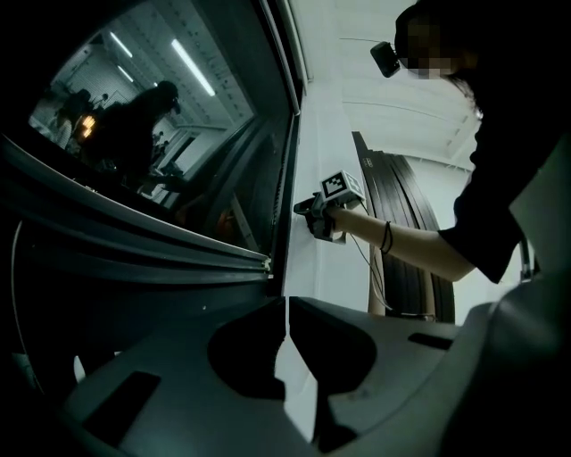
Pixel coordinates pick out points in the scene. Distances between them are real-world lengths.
The distance from point (347,277) to point (368,222) is 184 millimetres.
Point (347,277) has a depth from the camera of 355 millimetres.
How much farther point (297,231) is than point (368,222) from the camera: 176 millimetres.
The 3D distance between point (297,231) and point (409,222) comes to 548 millimetres.
The distance separating point (272,146) and point (353,261) is roughly 431 millimetres.
Point (272,146) and point (182,308) differ in depth, and the closer of them is point (182,308).
The distance between the lens and point (353,261) is 365 millimetres.
